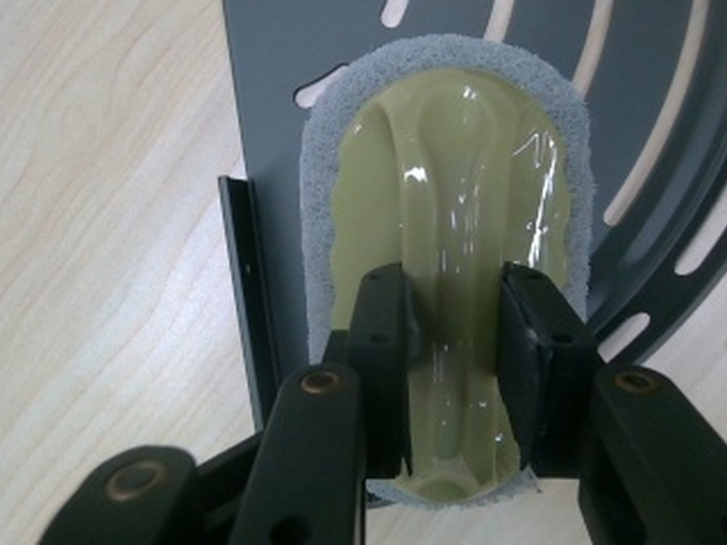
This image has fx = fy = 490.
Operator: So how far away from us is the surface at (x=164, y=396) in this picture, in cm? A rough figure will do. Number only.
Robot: 21
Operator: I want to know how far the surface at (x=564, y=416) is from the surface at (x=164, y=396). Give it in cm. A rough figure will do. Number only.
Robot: 18
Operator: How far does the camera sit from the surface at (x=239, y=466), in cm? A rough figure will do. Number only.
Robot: 7
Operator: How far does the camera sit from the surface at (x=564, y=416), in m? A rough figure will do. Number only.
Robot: 0.08
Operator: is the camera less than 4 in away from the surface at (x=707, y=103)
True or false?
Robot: False.
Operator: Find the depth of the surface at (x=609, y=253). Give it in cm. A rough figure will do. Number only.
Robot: 20
